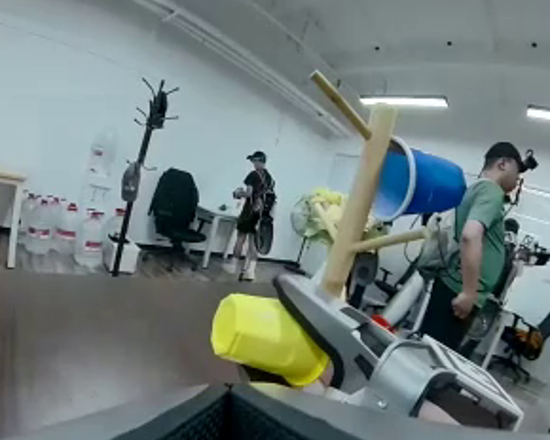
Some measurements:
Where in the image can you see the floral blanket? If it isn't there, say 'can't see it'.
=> can't see it
